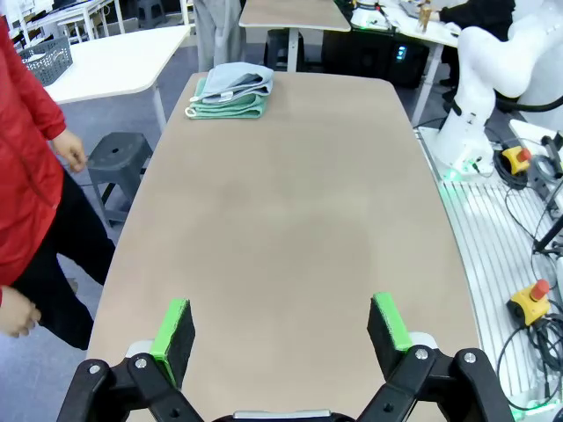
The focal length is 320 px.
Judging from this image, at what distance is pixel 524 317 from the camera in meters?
0.525

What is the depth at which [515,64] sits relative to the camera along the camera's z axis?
0.508 meters

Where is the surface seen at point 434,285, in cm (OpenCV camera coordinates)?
(25.1, 11.2, 47.1)

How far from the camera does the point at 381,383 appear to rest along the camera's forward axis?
1.239 ft

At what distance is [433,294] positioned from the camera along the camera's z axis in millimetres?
460

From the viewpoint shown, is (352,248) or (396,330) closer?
(396,330)

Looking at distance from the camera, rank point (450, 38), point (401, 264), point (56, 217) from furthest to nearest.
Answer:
point (450, 38) → point (56, 217) → point (401, 264)

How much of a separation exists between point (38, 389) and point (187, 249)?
1.333 meters

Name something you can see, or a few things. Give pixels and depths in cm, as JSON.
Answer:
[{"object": "dark stool", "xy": [119, 154], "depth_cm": 131.6}]

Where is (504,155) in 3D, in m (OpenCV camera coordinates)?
(0.733, -0.201, 0.849)

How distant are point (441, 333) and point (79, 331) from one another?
3.120 ft

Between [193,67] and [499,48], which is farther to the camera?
[193,67]

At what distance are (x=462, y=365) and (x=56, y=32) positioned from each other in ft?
15.541

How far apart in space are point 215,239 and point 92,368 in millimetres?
433

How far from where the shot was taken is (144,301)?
0.444 meters

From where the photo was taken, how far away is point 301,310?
17.52 inches

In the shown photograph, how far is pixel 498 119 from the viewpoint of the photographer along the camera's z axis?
2.375 meters

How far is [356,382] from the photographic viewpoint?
38.0 centimetres
